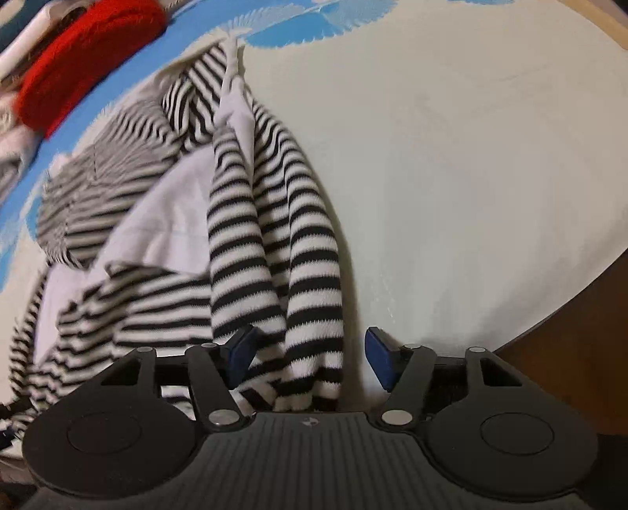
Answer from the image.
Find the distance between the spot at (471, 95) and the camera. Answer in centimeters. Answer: Roughly 22.1 cm.
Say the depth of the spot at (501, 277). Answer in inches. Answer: Roughly 6.5 in.
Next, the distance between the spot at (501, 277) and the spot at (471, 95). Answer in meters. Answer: Roughly 0.184 m.
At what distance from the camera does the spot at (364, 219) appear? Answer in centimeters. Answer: Roughly 21.0 cm.
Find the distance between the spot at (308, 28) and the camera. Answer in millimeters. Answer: Roughly 348 mm.
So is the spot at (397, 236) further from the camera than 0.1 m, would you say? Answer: Yes.
